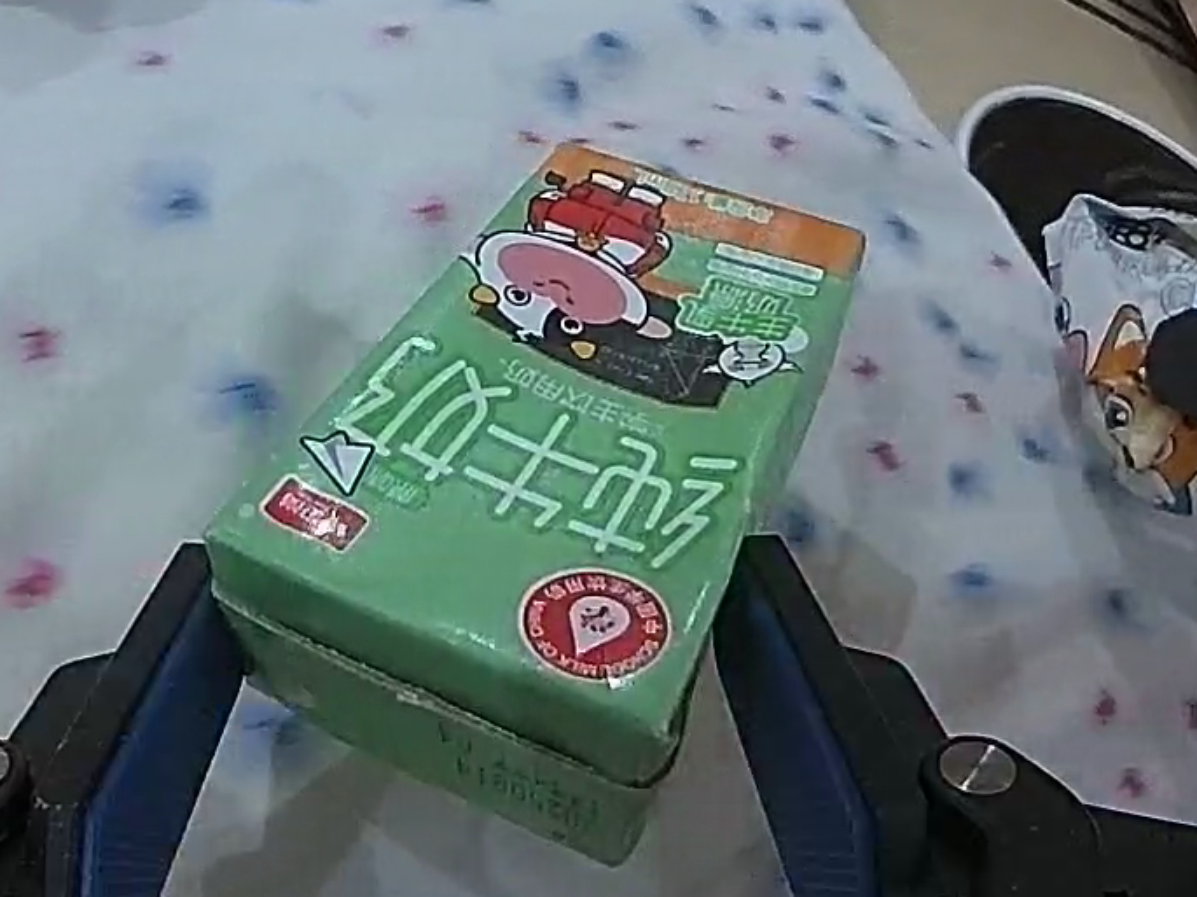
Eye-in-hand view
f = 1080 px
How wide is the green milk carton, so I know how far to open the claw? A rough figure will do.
4 centimeters.
